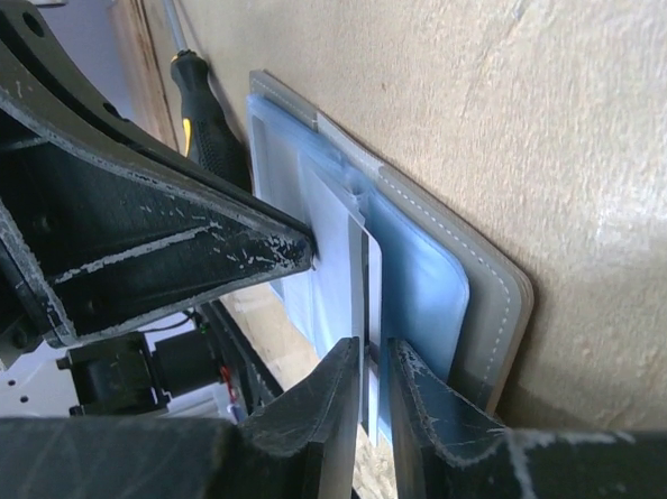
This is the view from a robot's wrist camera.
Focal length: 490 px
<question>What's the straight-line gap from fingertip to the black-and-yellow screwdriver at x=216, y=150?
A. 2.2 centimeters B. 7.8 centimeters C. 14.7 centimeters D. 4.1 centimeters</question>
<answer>C</answer>
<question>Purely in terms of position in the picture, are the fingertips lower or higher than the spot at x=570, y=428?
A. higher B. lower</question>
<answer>A</answer>
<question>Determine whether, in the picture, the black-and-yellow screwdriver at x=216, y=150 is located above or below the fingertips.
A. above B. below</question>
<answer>A</answer>
